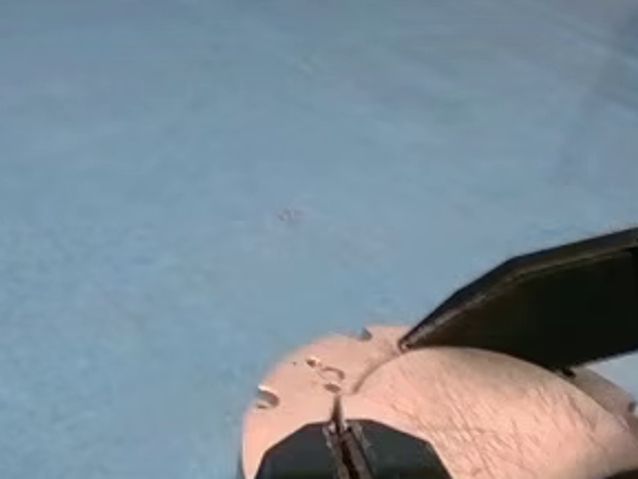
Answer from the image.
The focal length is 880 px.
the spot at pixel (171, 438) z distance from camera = 21 cm
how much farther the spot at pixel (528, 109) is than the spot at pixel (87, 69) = 7 cm
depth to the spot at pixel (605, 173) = 41 cm
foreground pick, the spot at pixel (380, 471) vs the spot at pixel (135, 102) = the spot at pixel (380, 471)
